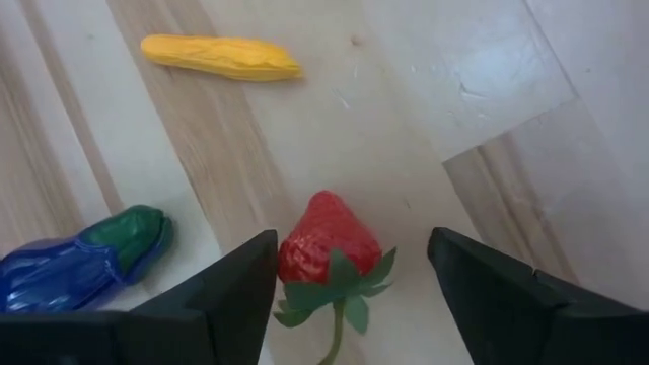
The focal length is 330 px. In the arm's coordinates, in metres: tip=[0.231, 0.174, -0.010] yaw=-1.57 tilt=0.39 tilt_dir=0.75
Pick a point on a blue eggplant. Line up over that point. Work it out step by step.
Blue eggplant: pixel (82, 266)
Going straight down, the gripper lands at: (357, 240)
Offset right in the picture ~ -0.100 m
Offset up in the picture ~ -0.012 m
Picture right, in the arm's axes = (cos(yaw), sin(yaw)) = (cos(-1.57), sin(-1.57)) = (0.001, -1.000)
Picture up, in the arm's axes = (-sin(yaw), cos(yaw)) = (1.000, 0.001)
Move = offset right * picture right + offset up * picture up = -0.100 * (0.001, -1.000) + (-0.012) * (1.000, 0.001) = (-0.012, 0.100) m
New position = tip + move = (0.231, 0.174) + (-0.012, 0.100) = (0.219, 0.274) m
Distance to move = sqrt((-0.012)**2 + 0.100**2) = 0.101 m
Already lined up (within 0.02 m)? 0.101 >= 0.02, so no
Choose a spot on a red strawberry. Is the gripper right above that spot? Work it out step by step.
Red strawberry: pixel (327, 254)
Going straight down, the gripper lands at: (357, 240)
Offset right in the picture ~ -0.004 m
Offset up in the picture ~ 0.002 m
Picture right, in the arm's axes = (cos(yaw), sin(yaw)) = (cos(-1.57), sin(-1.57)) = (0.001, -1.000)
Picture up, in the arm's axes = (-sin(yaw), cos(yaw)) = (1.000, 0.001)
Move = offset right * picture right + offset up * picture up = -0.004 * (0.001, -1.000) + 0.002 * (1.000, 0.001) = (0.002, 0.004) m
New position = tip + move = (0.231, 0.174) + (0.002, 0.004) = (0.233, 0.178) m
Distance to move = sqrt(0.002**2 + 0.004**2) = 0.004 m
Lined up (within 0.02 m)? 0.004 < 0.02, so yes
